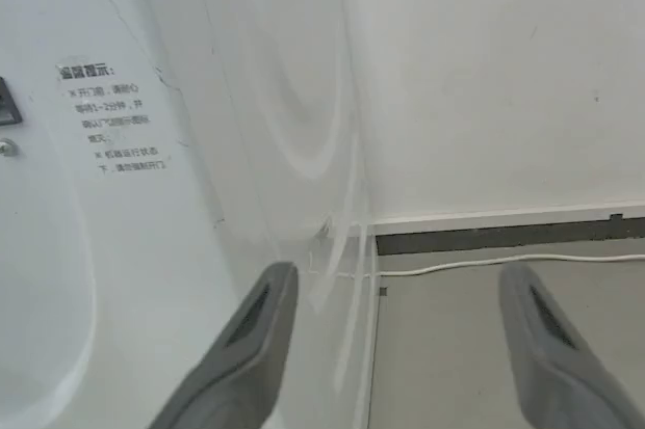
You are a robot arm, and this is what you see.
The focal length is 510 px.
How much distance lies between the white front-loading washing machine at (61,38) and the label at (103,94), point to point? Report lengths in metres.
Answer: approx 0.024 metres
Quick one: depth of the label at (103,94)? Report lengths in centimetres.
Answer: Estimated at 20.3 centimetres.
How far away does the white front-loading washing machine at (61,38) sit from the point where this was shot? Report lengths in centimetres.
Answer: Its depth is about 19.1 centimetres.
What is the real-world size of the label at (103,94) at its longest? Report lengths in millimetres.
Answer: Estimated 47 millimetres.
